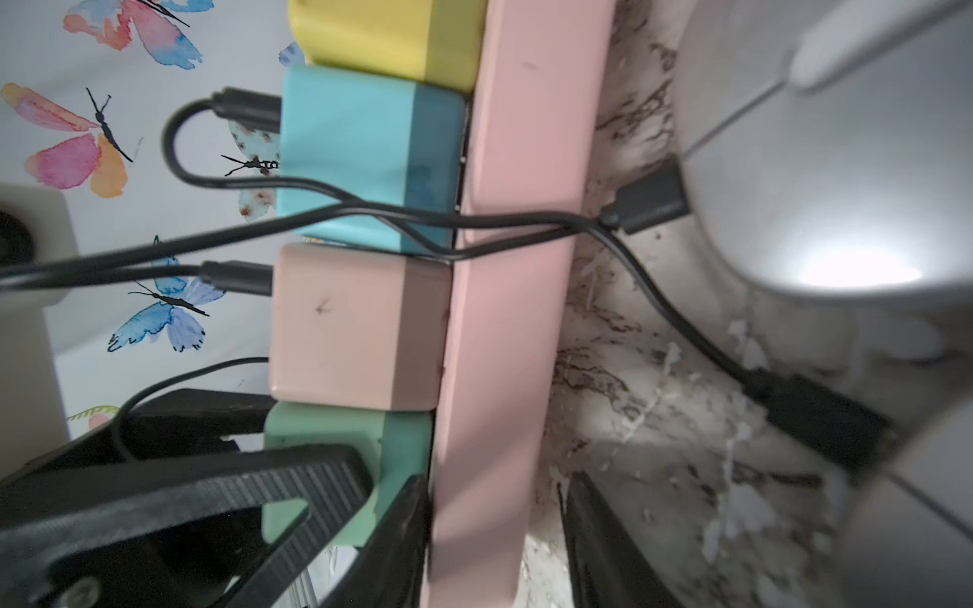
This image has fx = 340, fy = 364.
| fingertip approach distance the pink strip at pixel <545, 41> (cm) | 2.2 |
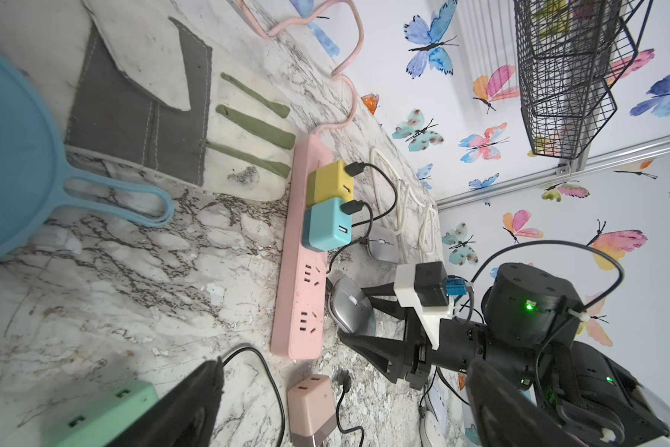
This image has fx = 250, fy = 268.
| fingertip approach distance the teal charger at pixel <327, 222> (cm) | 14.5 |
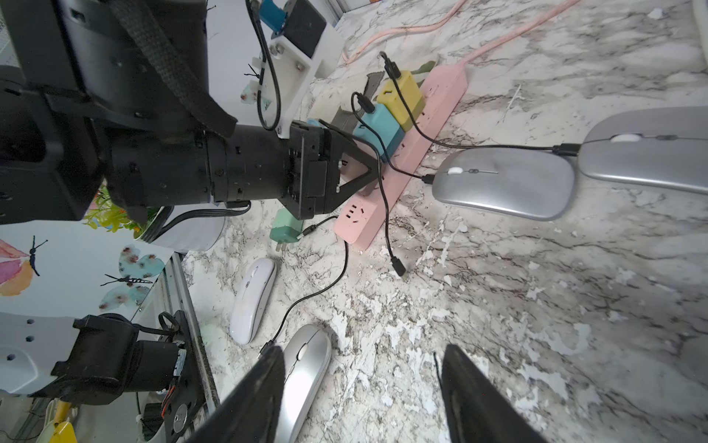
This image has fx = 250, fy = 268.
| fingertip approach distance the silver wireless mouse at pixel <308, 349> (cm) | 11.0 |
